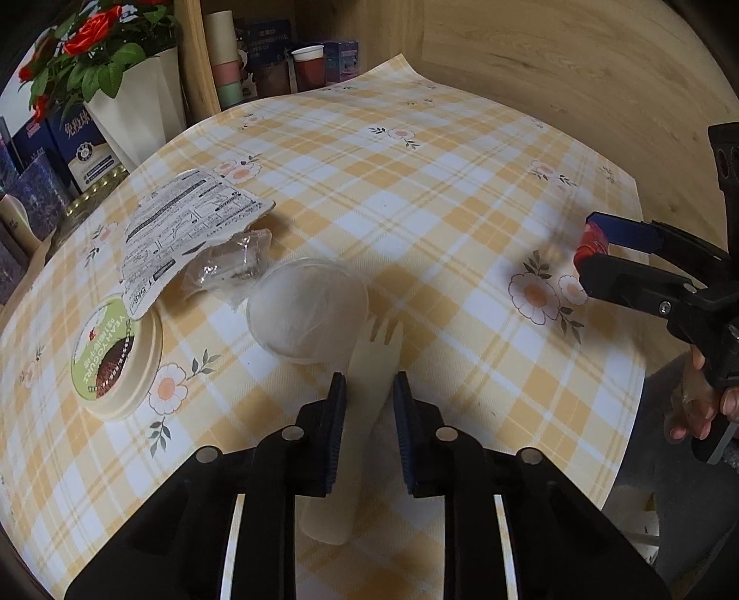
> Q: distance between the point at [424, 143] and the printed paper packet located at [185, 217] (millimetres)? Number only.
246
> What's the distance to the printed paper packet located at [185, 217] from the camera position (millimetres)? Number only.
163
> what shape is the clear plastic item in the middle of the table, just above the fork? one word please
round
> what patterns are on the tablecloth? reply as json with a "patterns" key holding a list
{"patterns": ["plaid", "flowers"]}
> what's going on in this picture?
a black gripper is positioned around a pale fork on a table with a yellow and white cloth, with a clear lid, a printed packet and a green-labelled tub nearby, while another gripper is held at the right and red flowers stand at the back.
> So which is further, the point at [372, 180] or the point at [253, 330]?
point at [372, 180]
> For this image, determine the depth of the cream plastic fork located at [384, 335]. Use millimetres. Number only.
145
